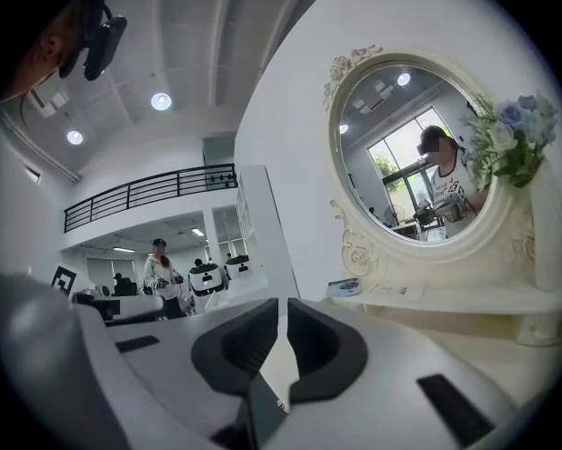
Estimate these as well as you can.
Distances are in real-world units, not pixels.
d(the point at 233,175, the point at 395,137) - 3.85 m.
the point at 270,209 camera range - 1.25 m.
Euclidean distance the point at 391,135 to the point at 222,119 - 5.38 m.
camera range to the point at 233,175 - 3.58 m.
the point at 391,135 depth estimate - 0.29 m.
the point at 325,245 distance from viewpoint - 0.72 m.
